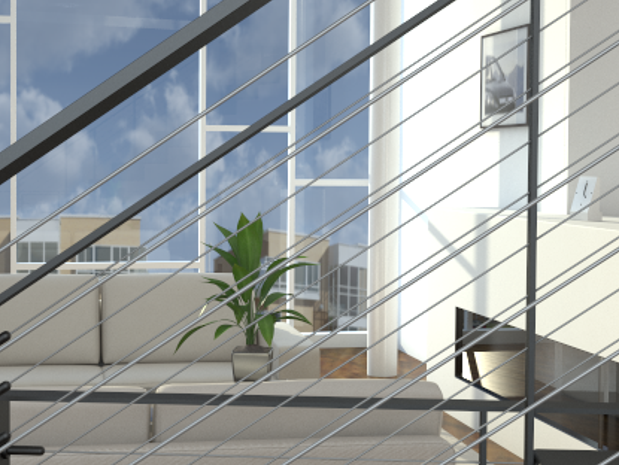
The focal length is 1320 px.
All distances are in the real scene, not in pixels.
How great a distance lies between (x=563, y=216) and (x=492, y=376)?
67cm

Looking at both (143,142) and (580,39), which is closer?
(580,39)

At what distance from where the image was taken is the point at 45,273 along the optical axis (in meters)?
1.75

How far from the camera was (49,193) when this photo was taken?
23.2 ft

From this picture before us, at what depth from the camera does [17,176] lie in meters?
7.02

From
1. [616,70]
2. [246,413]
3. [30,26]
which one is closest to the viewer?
[246,413]

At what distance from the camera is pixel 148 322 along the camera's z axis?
5358mm

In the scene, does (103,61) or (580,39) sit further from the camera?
(103,61)

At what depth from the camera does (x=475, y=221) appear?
5.14m

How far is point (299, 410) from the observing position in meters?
2.83

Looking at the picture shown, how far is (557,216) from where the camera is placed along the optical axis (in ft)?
15.9

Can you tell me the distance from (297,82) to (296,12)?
1.26ft

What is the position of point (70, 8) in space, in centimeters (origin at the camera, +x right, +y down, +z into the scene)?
(-127, -120, 703)

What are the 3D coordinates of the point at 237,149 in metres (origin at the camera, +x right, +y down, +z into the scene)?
(-0.39, -0.46, 7.26)

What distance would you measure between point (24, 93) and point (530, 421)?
18.6ft

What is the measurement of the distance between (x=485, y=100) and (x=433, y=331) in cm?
106

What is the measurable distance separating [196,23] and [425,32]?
6.07m

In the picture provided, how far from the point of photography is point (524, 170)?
5.47 metres

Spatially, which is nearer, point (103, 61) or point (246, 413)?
point (246, 413)

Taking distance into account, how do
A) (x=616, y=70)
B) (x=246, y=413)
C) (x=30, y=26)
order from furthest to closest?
(x=30, y=26) → (x=616, y=70) → (x=246, y=413)

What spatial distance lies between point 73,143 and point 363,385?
450cm

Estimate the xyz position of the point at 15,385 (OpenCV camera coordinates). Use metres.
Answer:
(-1.06, 0.55, 4.78)

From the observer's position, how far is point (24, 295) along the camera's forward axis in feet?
17.4
